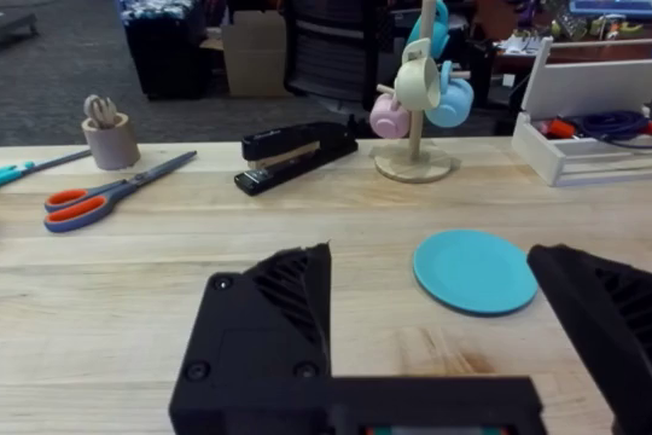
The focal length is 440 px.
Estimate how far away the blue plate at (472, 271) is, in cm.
39.1
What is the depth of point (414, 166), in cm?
58.3
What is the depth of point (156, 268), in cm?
43.8
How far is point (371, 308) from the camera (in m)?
0.390
